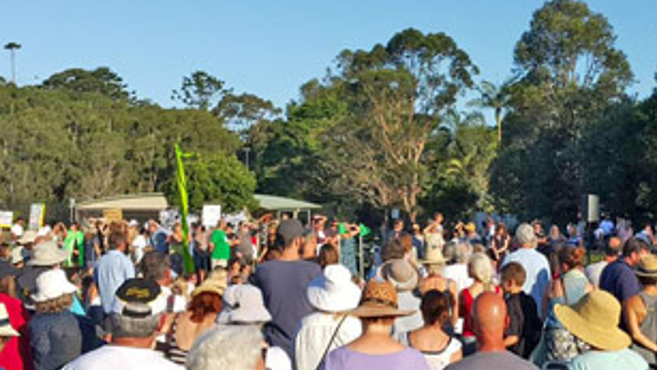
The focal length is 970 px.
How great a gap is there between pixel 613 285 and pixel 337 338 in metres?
3.33

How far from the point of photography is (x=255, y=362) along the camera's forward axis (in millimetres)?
2949

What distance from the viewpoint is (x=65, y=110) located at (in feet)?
223

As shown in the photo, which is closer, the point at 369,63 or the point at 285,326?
the point at 285,326

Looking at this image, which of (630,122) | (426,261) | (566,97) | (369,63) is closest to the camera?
(426,261)

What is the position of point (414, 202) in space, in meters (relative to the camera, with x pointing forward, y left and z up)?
(56.03, -4.96, -0.99)

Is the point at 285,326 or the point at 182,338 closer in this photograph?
the point at 182,338

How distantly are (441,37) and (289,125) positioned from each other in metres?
19.2

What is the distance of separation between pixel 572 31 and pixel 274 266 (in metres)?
62.3

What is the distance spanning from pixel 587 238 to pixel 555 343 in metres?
23.7

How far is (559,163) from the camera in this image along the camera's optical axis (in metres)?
48.1

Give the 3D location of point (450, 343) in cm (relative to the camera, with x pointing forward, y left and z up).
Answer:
(507, -64, -84)

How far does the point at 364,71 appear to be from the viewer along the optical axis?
59.6m

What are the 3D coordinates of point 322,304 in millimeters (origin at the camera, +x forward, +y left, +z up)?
(5199, 31, -640)

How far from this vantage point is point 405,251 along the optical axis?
926 centimetres

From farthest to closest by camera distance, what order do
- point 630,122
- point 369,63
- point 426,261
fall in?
point 369,63
point 630,122
point 426,261

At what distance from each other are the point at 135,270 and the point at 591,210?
13.6 m

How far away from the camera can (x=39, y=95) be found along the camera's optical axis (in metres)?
72.8

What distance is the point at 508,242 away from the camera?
17220 mm

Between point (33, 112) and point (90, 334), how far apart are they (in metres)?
61.5

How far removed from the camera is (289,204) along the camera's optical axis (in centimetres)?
5107

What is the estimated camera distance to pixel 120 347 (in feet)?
12.3

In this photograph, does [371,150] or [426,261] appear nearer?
[426,261]
